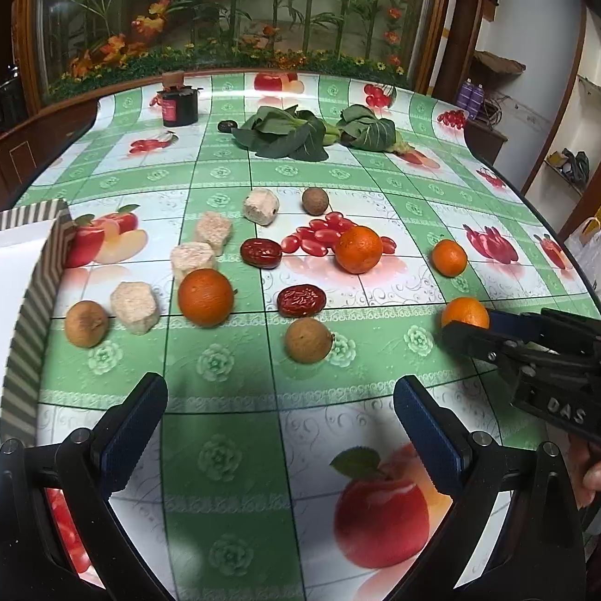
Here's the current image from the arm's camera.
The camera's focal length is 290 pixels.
[request] Does moving the orange at 205,291 a short way to the left in the image take it farther from the brown round fruit at 87,320?
[reply] no
[request] To tow the brown round fruit at 87,320 further from the centre of the photo, which side of it should the rope be tied to, right or left?
[reply] left
[request] Does a leftward nudge carry the orange at 205,291 toward the centre or away from the centre of the image?
[reply] away from the centre
